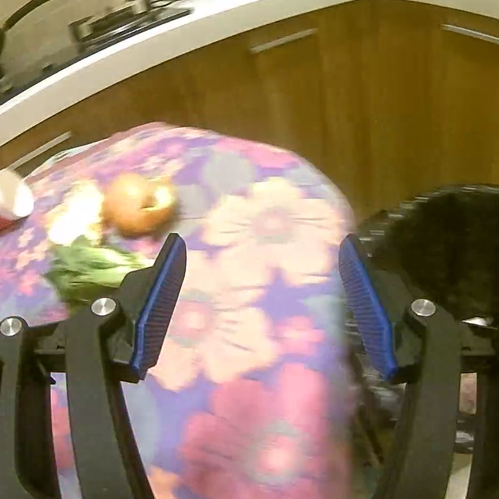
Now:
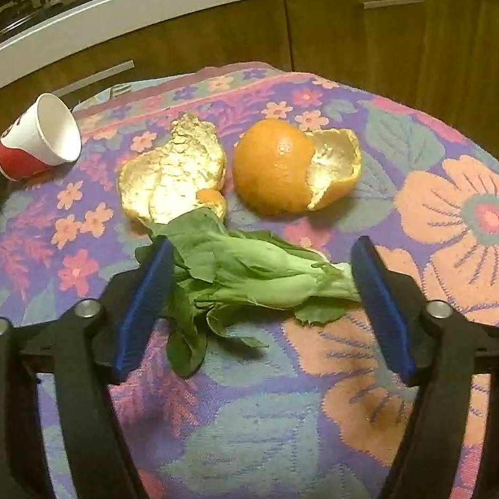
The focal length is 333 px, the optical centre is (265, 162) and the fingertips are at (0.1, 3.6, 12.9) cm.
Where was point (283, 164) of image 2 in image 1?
[130, 202]
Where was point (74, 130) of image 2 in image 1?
[27, 193]
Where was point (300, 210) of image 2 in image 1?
[141, 231]
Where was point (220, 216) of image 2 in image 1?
[96, 239]
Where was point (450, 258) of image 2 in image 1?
[229, 257]
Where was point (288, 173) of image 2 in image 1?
[133, 207]
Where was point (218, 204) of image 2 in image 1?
[100, 231]
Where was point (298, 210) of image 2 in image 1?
[140, 231]
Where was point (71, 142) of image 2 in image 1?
[25, 202]
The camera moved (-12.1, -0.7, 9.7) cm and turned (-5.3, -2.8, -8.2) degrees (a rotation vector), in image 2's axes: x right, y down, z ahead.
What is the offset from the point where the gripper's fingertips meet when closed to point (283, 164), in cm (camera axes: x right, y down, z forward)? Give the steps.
In image 1: (130, 202)
Lens distortion: too large to triangulate
Depth by eye: about 18.5 cm
Right of the camera = (x - centre x) * depth / focal length = (283 - 265) * 18.5 / 333 = 1.0 cm
Down from the camera = (y - centre y) * depth / focal length = (164 - 162) * 18.5 / 333 = 0.1 cm
From the fingertips = (right, down, depth) - fingertips = (1.0, 0.1, 18.5) - (0.1, 3.6, 12.9) = (0.9, -3.5, 5.6) cm
If I closed now, would that point be between the fingertips? no
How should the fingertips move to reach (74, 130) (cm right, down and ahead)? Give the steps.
In image 1: (27, 193)
Lens distortion: too large to triangulate
Depth by eye: about 29.6 cm
Right of the camera: about -19.4 cm
Down from the camera: about -3.2 cm
From the fingertips = (right, down, depth) - fingertips = (-19.4, -3.2, 29.6) - (0.1, 3.6, 12.9) = (-19.5, -6.8, 16.7) cm
If I closed now, would that point be between the fingertips? no
